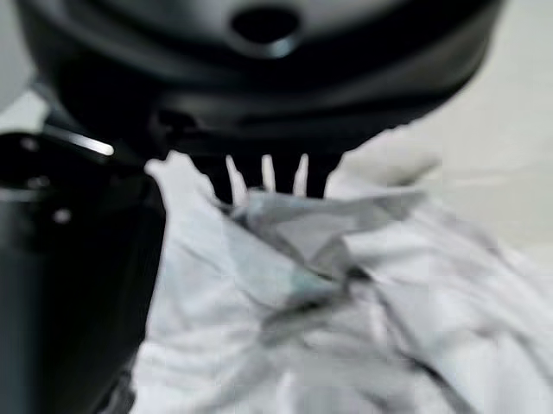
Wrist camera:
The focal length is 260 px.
**Question:** farther from camera: point (x=253, y=340) or point (x=289, y=122)? Reply in plain English.
**Answer:** Point (x=253, y=340) is the more distant one.

**Question:** What's the camera depth reading for point (x=494, y=346) in m? Reply in plain English.
**Answer:** Around 0.145 metres.

**Question:** What's the spatial distance between point (x=545, y=129) and point (x=494, y=346) in m? Reply in plain English.
**Answer:** Looks like 0.242 metres.

**Question:** what is distance of point (x=251, y=135) to the camera
Report lengths in m. Reply in plain English.
**Answer:** 0.073 metres or so.

**Question:** Find which of point (x=228, y=314) and point (x=297, y=124) lies farther from the camera. Reply in plain English.
**Answer:** point (x=228, y=314)

**Question:** Depth estimate for point (x=545, y=129), please. Report lengths in m. Reply in plain English.
**Answer:** Looks like 0.255 metres.

**Question:** Compute the norm of the vector from point (x=289, y=122) to point (x=297, y=124). Report lengths in m. Reply in plain English.
**Answer:** It's about 0.003 metres.

